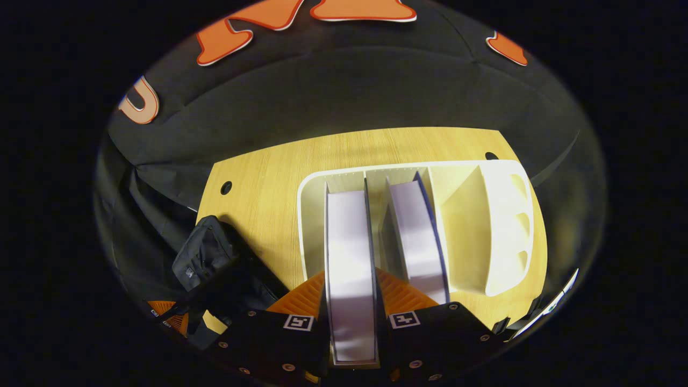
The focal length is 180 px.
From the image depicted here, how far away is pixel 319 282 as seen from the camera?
0.12 meters

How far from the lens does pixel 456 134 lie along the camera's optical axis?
1.391 ft

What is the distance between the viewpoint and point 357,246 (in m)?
0.12

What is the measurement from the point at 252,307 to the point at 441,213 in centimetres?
47.2

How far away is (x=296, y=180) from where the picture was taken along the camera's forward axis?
43.5 cm

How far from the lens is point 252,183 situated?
0.46m

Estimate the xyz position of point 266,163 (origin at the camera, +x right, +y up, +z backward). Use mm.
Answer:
(-240, 119, -482)

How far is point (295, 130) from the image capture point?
16.84 inches

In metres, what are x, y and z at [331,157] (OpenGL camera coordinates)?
(-0.037, 0.124, -0.449)

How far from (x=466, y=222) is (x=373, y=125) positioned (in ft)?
1.19

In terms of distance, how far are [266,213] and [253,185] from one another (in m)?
0.12

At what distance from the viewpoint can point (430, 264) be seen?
0.11 meters

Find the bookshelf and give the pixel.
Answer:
(505, 226)

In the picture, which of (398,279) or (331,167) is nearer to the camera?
(398,279)

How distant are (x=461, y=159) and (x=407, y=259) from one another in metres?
0.42

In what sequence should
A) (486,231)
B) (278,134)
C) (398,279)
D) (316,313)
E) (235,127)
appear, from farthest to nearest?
(278,134), (235,127), (486,231), (398,279), (316,313)

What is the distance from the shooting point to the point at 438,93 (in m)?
0.28

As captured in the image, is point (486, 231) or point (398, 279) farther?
point (486, 231)
